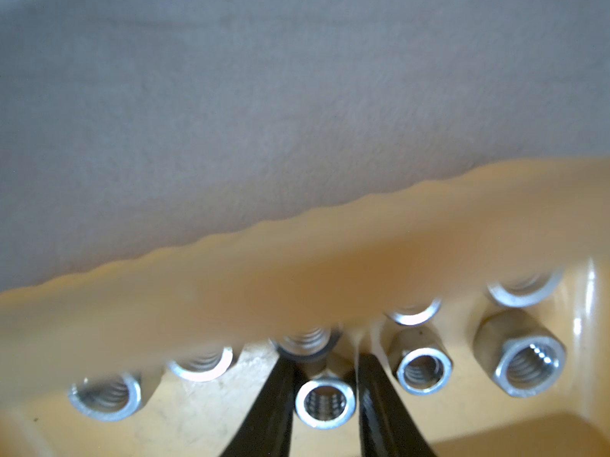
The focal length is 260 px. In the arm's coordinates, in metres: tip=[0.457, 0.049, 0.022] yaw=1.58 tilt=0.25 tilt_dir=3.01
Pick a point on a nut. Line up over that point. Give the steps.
Nut: pixel (324, 383)
Going straight down, the gripper lands at: (329, 372)
Gap right in the picture ≈ -0.002 m
Gap up in the picture ≈ 0.004 m
Picture right, in the arm's axes = (cos(yaw), sin(yaw)) = (cos(1.58), sin(1.58)) = (-0.009, 1.000)
Picture up, in the arm's axes = (-sin(yaw), cos(yaw)) = (-1.000, -0.009)
Move = gap right × picture right + gap up × picture up = -0.002 × (-0.009, 1.000) + 0.004 × (-1.000, -0.009) = (-0.004, -0.002) m
Target = tip + move = (0.457, 0.049) + (-0.004, -0.002) = (0.453, 0.047) m
Length of the move = √((-0.004)² + (-0.002)²) = 0.004 m
Lined up before moving (within 0.02 m)? 0.004 < 0.02, so yes
